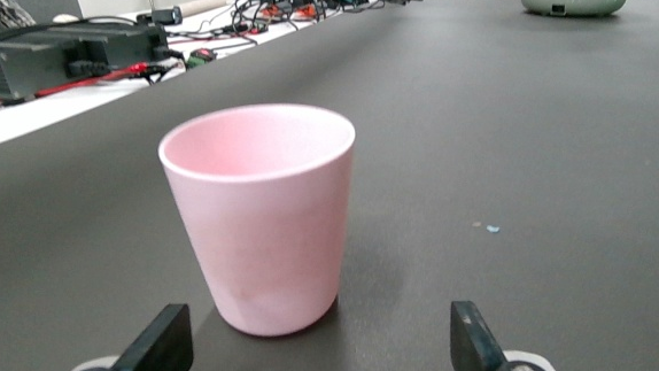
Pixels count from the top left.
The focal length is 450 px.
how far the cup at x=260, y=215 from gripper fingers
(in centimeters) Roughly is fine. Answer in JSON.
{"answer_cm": 5}
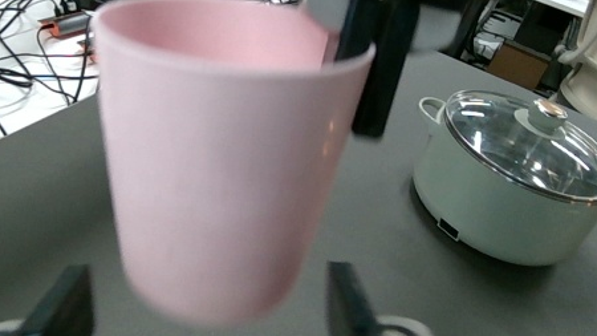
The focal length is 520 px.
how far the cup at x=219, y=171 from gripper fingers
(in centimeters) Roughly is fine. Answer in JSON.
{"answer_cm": 5}
